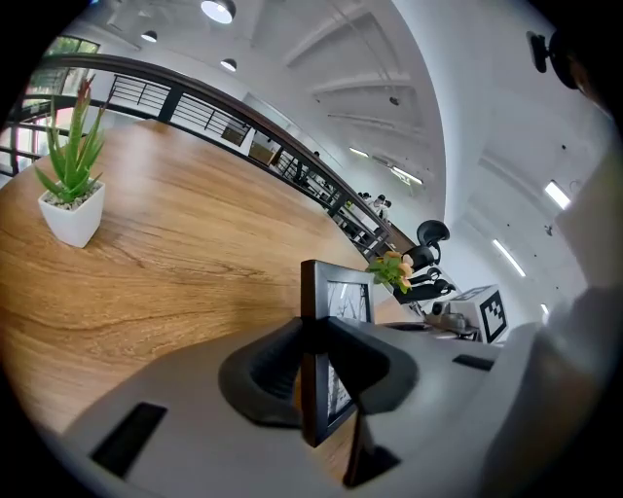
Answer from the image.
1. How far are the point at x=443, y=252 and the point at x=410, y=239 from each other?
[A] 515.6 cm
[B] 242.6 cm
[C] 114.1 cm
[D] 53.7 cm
[C]
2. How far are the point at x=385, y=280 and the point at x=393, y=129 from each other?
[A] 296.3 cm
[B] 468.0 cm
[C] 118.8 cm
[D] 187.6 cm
[B]
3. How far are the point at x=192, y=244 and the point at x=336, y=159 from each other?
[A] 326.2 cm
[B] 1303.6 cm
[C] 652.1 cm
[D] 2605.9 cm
[C]
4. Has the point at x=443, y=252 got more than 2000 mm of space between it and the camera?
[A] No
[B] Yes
[B]
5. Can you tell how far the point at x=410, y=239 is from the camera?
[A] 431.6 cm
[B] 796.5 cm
[A]
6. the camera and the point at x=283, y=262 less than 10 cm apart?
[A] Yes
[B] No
[B]
